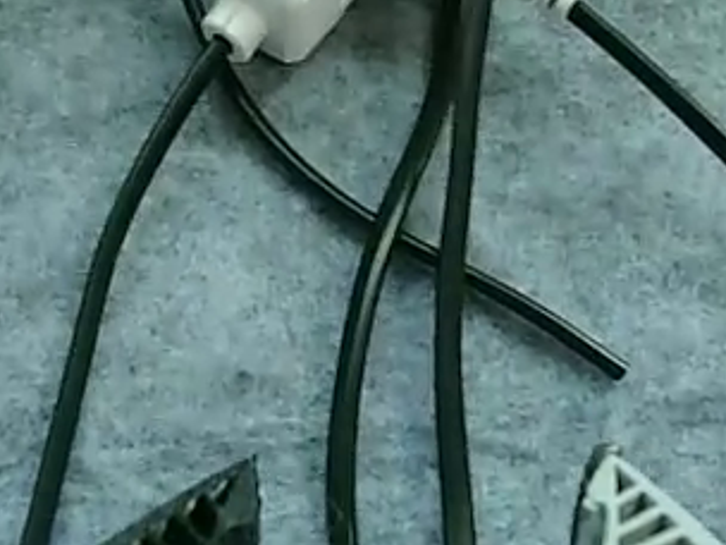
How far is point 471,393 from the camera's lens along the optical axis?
19.1cm

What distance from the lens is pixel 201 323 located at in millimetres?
192

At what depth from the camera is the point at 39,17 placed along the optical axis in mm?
219

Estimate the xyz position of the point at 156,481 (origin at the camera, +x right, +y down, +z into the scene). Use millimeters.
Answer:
(-35, 35, 178)

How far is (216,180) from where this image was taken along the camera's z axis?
20.6 centimetres

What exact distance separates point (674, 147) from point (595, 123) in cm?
1.6

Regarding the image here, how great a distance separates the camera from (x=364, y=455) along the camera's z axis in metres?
0.184

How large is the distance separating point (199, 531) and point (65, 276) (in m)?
0.086

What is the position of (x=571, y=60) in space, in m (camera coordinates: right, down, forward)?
(0.043, -0.043, 0.226)

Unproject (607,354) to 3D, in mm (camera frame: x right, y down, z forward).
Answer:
(44, 15, 193)

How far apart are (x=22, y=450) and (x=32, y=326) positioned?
2.3 cm

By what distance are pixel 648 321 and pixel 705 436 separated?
0.023 m

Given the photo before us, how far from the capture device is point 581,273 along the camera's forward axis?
205 millimetres

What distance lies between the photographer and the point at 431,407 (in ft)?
0.621

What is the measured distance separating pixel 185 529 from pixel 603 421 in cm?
9.8

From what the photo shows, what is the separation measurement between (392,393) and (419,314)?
1.7 cm

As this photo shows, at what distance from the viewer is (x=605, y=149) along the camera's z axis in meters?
0.218

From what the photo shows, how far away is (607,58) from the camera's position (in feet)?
0.746
